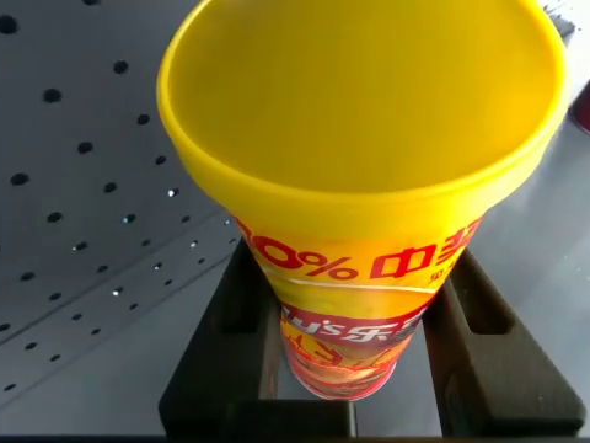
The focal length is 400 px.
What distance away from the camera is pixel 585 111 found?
0.34m

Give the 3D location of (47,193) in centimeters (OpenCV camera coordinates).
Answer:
(-10.6, -1.2, 17.6)

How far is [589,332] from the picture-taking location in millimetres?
244

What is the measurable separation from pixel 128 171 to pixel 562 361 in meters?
0.27

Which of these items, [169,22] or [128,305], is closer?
[169,22]

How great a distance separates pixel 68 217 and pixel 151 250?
0.178 ft

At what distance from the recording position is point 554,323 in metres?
0.25

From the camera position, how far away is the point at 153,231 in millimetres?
229

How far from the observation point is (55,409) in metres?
0.23

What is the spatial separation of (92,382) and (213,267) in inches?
3.83

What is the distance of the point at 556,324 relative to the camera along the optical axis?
0.25 metres

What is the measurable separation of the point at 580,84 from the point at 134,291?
427 millimetres

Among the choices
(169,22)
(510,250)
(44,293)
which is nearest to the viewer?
(169,22)

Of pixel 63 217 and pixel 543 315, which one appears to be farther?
pixel 543 315

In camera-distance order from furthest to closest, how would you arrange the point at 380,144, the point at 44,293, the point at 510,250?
the point at 510,250 > the point at 44,293 > the point at 380,144

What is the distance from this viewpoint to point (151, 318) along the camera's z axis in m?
0.26

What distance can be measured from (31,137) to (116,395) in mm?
154

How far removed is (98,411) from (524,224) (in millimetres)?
310

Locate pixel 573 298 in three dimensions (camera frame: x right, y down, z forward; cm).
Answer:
(18.7, 5.2, 25.9)

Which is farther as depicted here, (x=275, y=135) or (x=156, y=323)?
(x=156, y=323)

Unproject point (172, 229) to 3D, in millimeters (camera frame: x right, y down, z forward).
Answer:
(-71, 5, 237)

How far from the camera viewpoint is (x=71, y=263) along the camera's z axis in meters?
0.21

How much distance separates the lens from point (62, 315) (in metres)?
0.22
